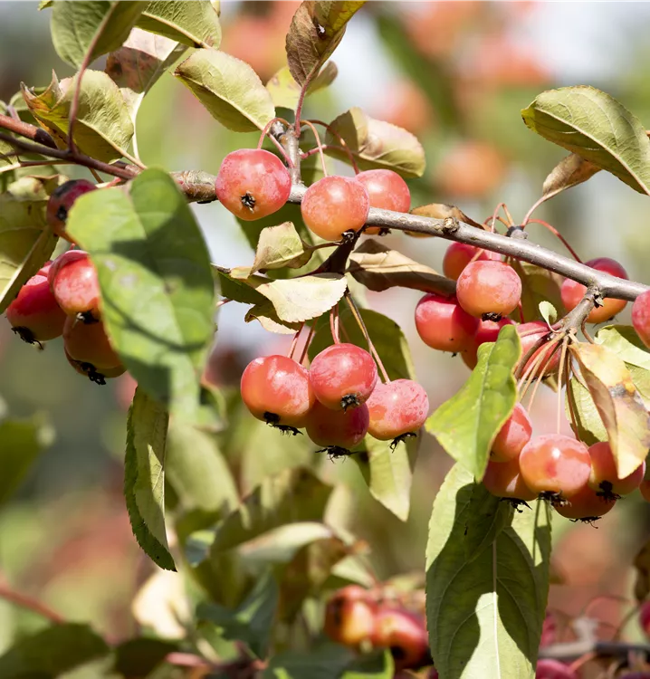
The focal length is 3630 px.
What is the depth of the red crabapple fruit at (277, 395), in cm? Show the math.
Endpoints: (240, 391), (311, 391)
Real span ≈ 2.0 cm
Apparent span = 311 − 240 = 71 px
Depth = focal length × real span ÷ apparent span = 3630 × 2.0 ÷ 71 = 102.3 cm
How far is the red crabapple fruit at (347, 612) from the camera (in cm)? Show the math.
Endpoints: (351, 585), (351, 647)
Real span ≈ 2.0 cm
Apparent span = 647 − 585 = 62 px
Depth = focal length × real span ÷ apparent span = 3630 × 2.0 ÷ 62 = 117.1 cm
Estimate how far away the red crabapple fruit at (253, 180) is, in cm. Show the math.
Endpoints: (214, 184), (291, 184)
Real span ≈ 2.1 cm
Apparent span = 291 − 214 = 77 px
Depth = focal length × real span ÷ apparent span = 3630 × 2.1 ÷ 77 = 99.0 cm
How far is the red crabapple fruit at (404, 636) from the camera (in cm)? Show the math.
Endpoints: (399, 605), (399, 669)
Real span ≈ 2.0 cm
Apparent span = 669 − 605 = 64 px
Depth = focal length × real span ÷ apparent span = 3630 × 2.0 ÷ 64 = 113.4 cm
